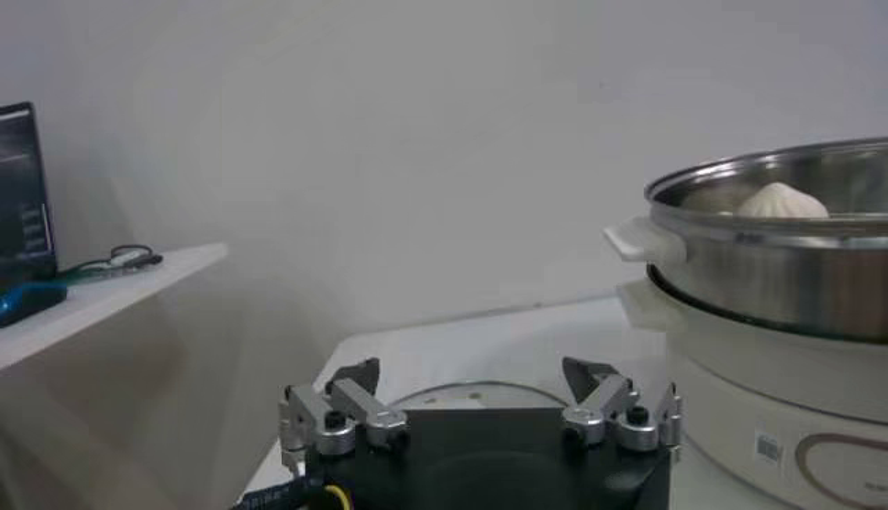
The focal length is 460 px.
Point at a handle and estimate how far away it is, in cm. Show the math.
Location: (643, 241)
Opposite edges: (608, 240), (683, 240)
Size in the image = 683 - 608 = 75 px
Actual size ≈ 5.9 cm
Depth = focal length * actual size / size in the image = 460 * 5.9 / 75 = 36.2 cm
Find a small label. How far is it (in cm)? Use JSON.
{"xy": [769, 446], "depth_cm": 31.2}
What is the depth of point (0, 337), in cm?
38.7
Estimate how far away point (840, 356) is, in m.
0.265
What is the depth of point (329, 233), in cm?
73.7
